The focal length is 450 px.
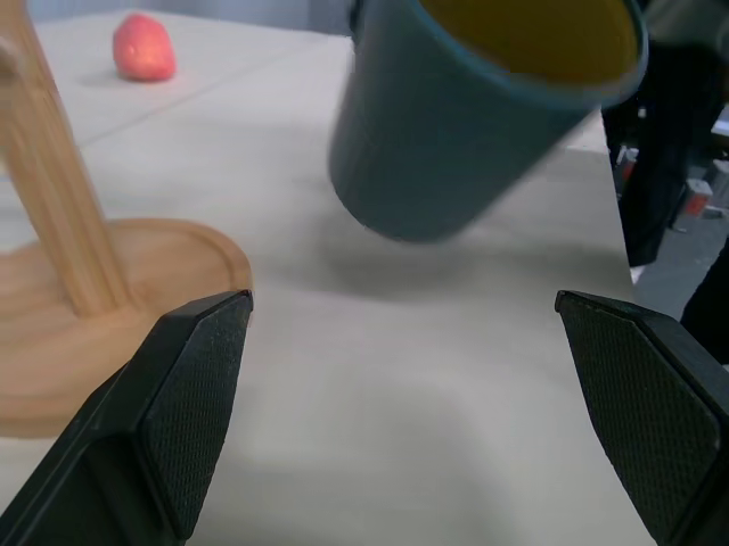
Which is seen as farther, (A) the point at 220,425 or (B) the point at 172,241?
(B) the point at 172,241

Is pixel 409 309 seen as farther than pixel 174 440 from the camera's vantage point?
Yes

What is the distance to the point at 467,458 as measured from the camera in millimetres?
150

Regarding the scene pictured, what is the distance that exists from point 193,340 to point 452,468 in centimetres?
10.9

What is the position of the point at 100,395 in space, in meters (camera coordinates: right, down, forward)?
(-0.037, 0.017, 0.063)

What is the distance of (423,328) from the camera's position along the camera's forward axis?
20.0cm

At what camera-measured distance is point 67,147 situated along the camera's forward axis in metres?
0.153

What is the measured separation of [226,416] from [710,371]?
0.261 feet

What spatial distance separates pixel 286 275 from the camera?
227 millimetres

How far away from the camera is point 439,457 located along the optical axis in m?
0.151

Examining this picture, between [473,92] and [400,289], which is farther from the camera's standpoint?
[400,289]

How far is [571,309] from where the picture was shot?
94 mm

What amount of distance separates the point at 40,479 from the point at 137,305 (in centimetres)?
15.1

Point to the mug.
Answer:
[455, 115]

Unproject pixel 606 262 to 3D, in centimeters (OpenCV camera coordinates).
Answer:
(13.6, -0.7, 25.1)

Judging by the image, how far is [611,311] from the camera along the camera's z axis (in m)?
0.082

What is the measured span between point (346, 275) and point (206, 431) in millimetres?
156

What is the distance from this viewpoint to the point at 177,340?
0.070 metres
